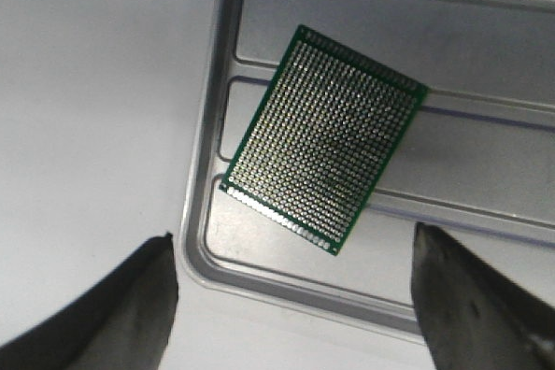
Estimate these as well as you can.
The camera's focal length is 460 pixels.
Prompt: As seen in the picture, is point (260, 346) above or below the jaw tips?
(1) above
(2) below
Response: 2

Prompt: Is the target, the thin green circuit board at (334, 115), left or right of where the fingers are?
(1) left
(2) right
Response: 2

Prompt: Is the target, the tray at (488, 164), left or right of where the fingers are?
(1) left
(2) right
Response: 2

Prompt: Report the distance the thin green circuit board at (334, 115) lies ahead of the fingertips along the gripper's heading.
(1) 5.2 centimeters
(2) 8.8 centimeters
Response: 2

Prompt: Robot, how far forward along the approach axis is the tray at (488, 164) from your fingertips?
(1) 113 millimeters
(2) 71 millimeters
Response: 2

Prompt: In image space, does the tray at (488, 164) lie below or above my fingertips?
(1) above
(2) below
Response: 1

